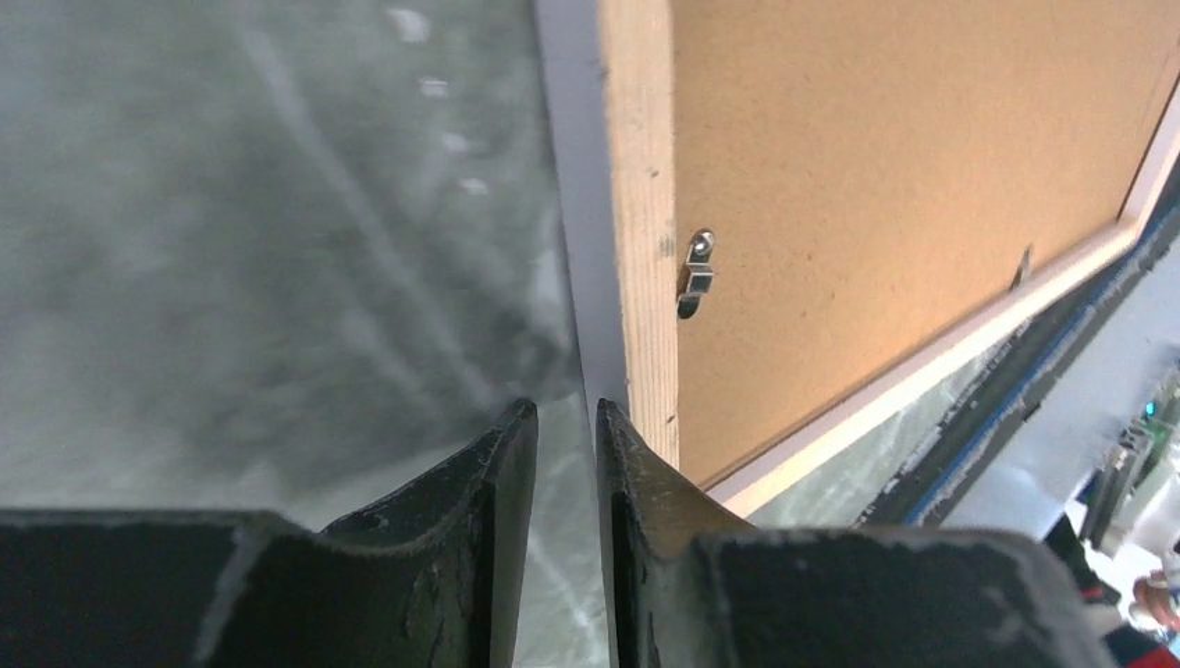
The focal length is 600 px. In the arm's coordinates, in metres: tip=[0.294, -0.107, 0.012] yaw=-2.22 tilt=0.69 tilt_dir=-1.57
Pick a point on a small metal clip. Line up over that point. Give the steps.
Small metal clip: at (699, 272)
Going straight down, the gripper lands at: (549, 394)
Offset right in the picture ≈ 0.044 m
Offset up in the picture ≈ 0.026 m
Picture right, in the arm's axes = (cos(yaw), sin(yaw)) = (cos(-2.22), sin(-2.22)) = (-0.605, -0.797)
Picture up, in the arm's axes = (-sin(yaw), cos(yaw)) = (0.797, -0.605)
Move = offset right × picture right + offset up × picture up = 0.044 × (-0.605, -0.797) + 0.026 × (0.797, -0.605) = (-0.006, -0.051) m
Goal = tip + move = (0.294, -0.107) + (-0.006, -0.051) = (0.288, -0.158) m
Length of the move = √((-0.006)² + (-0.051)²) = 0.051 m
Lined up already (within 0.02 m)? 0.051 ≥ 0.02, so no
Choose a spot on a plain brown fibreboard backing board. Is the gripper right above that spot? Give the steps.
Plain brown fibreboard backing board: at (916, 135)
Going straight down, the gripper lands at: (549, 394)
Offset right in the picture ≈ 0.136 m
Offset up in the picture ≈ 0.053 m
Picture right, in the arm's axes = (cos(yaw), sin(yaw)) = (cos(-2.22), sin(-2.22)) = (-0.605, -0.797)
Picture up, in the arm's axes = (-sin(yaw), cos(yaw)) = (0.797, -0.605)
Move = offset right × picture right + offset up × picture up = 0.136 × (-0.605, -0.797) + 0.053 × (0.797, -0.605) = (-0.040, -0.140) m
Goal = tip + move = (0.294, -0.107) + (-0.040, -0.140) = (0.254, -0.247) m
Length of the move = √((-0.040)² + (-0.140)²) = 0.146 m
Lined up (within 0.02 m)? 0.146 ≥ 0.02, so no
